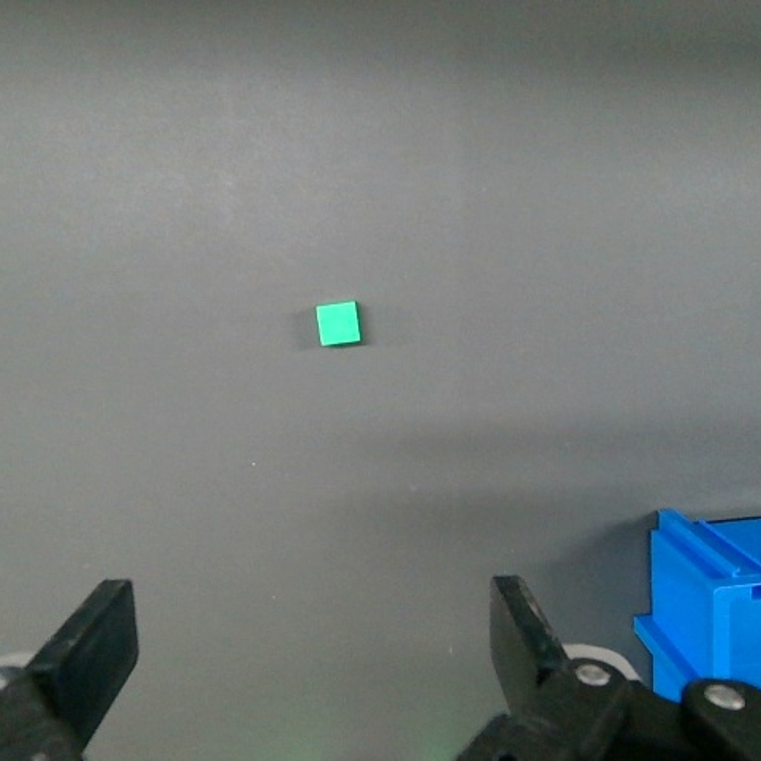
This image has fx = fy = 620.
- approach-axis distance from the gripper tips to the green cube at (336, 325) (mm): 407
